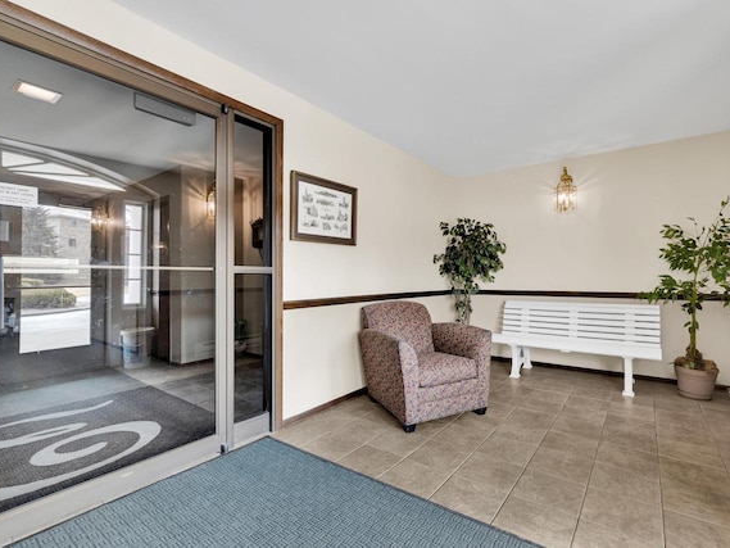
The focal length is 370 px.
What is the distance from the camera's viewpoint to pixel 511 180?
4519 mm

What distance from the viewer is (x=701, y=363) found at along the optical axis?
3196 mm

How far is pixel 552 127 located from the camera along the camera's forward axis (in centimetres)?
327

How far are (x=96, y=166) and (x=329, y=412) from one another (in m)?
2.25

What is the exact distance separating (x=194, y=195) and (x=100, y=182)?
1.58ft

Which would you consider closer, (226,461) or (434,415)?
(226,461)

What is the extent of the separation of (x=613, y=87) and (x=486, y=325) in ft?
9.64

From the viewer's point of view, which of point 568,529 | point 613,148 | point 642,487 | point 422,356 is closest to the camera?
point 568,529

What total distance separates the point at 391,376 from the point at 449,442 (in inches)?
23.2

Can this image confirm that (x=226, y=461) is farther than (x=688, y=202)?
No

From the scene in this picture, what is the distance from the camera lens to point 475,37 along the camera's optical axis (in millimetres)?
2067

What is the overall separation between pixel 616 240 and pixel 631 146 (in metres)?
0.98

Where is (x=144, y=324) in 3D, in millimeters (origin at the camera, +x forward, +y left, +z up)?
(2159, 1257, -287)

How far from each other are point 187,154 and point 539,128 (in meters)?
2.95

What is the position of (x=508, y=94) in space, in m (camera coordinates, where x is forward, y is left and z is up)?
(2.68, -1.08, 1.34)

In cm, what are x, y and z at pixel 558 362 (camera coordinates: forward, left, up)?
(420, -229, -104)

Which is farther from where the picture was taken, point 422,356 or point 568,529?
point 422,356

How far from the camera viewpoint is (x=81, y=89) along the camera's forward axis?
1.89m

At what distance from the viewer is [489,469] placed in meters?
2.09

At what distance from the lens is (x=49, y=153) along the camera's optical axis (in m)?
1.78

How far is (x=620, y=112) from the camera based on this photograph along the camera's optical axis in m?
2.93

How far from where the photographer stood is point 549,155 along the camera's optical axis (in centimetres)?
401

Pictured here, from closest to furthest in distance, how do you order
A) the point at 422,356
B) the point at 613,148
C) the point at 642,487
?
the point at 642,487 < the point at 422,356 < the point at 613,148
